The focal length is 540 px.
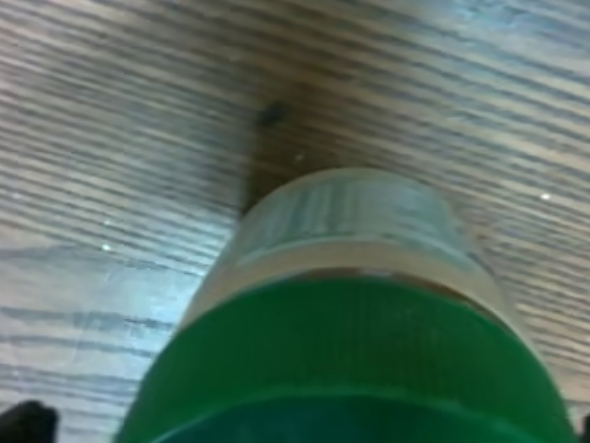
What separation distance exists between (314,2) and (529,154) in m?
0.06

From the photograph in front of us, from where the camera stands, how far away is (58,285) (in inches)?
5.91

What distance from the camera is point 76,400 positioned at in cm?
16.4

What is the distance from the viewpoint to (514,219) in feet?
0.42

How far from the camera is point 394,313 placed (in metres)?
0.07

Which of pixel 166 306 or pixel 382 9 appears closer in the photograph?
pixel 382 9

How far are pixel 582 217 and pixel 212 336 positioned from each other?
10.0cm

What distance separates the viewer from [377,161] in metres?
0.13

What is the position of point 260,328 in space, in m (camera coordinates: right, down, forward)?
(-0.004, 0.014, 0.068)

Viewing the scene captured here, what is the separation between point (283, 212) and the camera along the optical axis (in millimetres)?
109

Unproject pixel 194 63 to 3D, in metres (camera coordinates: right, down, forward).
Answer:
(-0.023, -0.036, 0.125)

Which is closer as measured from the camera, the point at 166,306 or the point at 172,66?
the point at 172,66

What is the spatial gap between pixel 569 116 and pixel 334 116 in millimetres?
54

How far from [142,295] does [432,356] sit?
104 millimetres

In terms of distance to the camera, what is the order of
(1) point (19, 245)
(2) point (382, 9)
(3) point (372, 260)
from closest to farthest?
(3) point (372, 260), (2) point (382, 9), (1) point (19, 245)

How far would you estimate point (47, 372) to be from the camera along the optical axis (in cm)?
16.1

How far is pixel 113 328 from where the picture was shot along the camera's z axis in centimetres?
15.3

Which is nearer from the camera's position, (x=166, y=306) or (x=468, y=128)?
(x=468, y=128)

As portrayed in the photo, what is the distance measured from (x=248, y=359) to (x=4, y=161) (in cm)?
10.6

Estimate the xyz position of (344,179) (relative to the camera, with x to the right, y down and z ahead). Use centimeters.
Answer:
(1.1, -0.9, 12.0)

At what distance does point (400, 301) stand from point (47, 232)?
0.11 metres

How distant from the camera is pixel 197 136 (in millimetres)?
131

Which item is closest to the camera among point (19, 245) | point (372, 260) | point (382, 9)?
point (372, 260)
